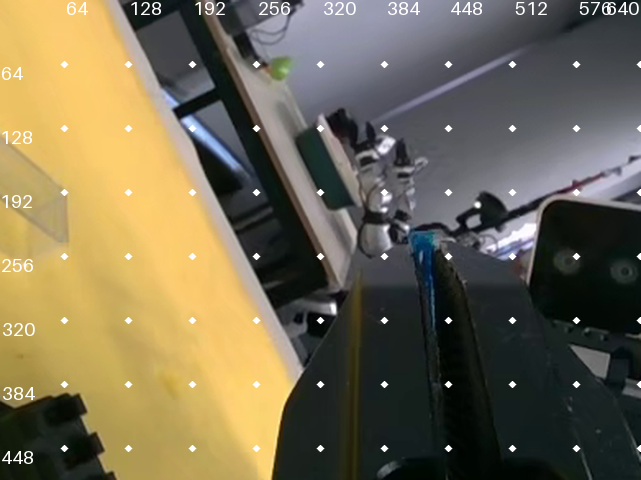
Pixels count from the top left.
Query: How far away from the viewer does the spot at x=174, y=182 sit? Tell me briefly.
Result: Looks like 543 millimeters.
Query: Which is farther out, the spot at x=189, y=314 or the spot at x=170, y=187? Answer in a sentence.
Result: The farther one is the spot at x=170, y=187.
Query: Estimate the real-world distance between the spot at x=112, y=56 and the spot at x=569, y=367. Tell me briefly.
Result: approx 529 millimeters
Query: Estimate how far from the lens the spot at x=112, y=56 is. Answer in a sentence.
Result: It's roughly 532 millimeters from the lens.
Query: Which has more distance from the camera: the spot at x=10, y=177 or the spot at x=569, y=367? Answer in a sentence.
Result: That's the spot at x=10, y=177.
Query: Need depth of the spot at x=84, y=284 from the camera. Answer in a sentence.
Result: The spot at x=84, y=284 sits about 325 millimeters away.
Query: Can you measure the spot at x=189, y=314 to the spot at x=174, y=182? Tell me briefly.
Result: approx 145 millimeters
